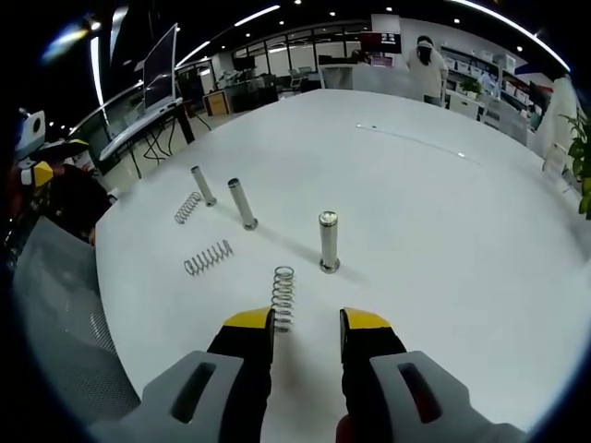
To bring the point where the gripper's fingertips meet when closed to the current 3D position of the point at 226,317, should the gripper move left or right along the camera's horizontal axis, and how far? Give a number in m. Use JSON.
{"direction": "left", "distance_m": 0.067}

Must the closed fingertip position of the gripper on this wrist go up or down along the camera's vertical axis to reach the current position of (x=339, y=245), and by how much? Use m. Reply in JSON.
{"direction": "up", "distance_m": 0.044}

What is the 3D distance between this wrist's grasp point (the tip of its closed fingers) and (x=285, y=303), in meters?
0.03

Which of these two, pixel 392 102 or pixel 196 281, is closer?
pixel 196 281

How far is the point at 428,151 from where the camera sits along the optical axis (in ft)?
0.96

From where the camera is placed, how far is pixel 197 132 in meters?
3.25

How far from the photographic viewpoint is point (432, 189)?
0.717 feet

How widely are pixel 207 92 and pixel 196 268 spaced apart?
6404 mm

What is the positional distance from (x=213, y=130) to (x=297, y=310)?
62.4 centimetres

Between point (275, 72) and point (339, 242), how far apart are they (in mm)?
5938

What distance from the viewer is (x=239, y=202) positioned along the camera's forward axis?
18.2cm

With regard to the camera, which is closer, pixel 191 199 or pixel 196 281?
pixel 196 281

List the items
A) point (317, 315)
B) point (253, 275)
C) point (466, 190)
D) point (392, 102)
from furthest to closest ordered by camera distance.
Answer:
point (392, 102) → point (466, 190) → point (253, 275) → point (317, 315)

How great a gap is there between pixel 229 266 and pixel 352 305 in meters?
0.12

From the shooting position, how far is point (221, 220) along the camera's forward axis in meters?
0.22

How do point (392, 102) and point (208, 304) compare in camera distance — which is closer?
point (208, 304)

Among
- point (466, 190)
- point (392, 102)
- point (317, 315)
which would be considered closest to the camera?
point (317, 315)

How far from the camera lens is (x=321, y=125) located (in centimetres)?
41.7

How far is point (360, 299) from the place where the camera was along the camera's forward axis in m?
0.14

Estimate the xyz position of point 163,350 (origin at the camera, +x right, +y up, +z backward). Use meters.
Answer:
(-0.126, -0.113, -0.116)

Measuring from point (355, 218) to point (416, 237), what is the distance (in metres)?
0.07

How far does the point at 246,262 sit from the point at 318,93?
913mm

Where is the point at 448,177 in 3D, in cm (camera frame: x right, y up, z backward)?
(22.4, 7.4, -23.4)

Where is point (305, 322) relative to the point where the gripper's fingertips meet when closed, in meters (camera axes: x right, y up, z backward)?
(-0.002, -0.010, -0.007)

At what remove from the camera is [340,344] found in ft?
0.39

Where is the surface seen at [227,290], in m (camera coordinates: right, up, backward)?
(-0.066, -0.057, -0.158)

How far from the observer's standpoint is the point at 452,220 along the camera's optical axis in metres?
0.18
